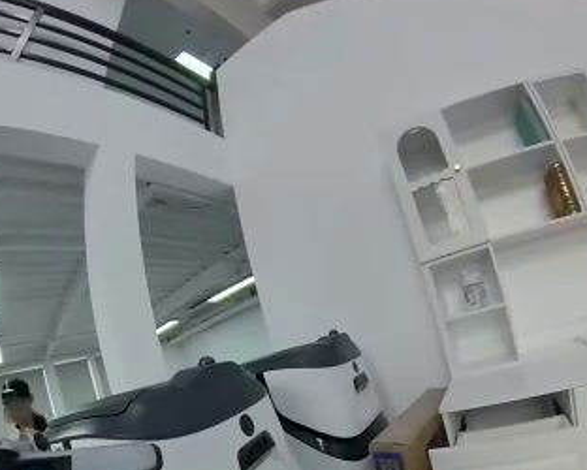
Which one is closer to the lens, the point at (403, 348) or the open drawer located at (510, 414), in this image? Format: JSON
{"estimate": "open drawer located at (510, 414)"}
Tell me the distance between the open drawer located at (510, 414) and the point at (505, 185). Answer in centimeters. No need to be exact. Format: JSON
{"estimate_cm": 107}
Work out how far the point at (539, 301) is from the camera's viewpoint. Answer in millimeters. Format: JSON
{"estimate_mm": 959}
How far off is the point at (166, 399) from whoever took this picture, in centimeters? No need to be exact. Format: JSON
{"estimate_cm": 50}
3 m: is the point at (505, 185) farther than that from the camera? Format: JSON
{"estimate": false}
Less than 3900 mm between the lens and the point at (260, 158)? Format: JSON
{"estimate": true}
